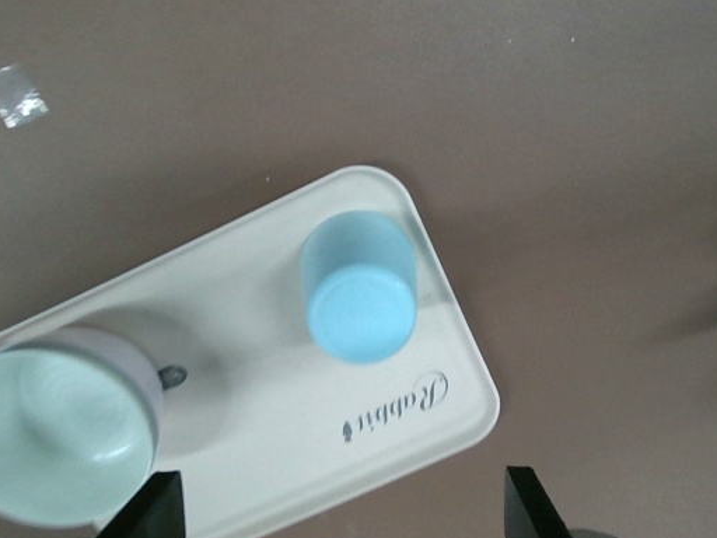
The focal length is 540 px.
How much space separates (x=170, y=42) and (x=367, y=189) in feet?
0.460

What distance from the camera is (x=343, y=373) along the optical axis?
1.244 feet

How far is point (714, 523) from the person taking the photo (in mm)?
439

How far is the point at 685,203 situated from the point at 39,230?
0.416 metres

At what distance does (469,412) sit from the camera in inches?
15.49

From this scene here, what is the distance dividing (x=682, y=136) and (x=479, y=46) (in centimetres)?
14.6

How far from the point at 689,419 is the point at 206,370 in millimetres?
365

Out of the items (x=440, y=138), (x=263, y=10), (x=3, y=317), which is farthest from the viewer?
(x=3, y=317)

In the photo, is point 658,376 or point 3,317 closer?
point 3,317

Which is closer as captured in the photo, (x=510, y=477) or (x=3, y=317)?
(x=510, y=477)

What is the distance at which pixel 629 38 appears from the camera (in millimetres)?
319

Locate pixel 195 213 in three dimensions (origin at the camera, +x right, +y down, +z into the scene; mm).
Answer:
(-101, -34, 342)

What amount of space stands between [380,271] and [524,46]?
166 millimetres

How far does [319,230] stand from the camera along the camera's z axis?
337 millimetres

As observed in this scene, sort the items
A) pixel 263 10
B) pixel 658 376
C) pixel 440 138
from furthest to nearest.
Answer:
pixel 658 376 → pixel 440 138 → pixel 263 10

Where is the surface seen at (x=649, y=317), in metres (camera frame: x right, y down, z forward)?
(0.208, 0.035, 0.377)

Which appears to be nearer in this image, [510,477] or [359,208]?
[510,477]

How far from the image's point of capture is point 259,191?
34.0cm

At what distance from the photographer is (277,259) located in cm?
35.2

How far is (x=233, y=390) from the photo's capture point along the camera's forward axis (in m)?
0.380

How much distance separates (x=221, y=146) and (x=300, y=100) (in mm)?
55

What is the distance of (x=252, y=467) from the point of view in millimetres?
399

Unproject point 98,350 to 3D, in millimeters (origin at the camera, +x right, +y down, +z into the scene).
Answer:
(-153, 48, 324)
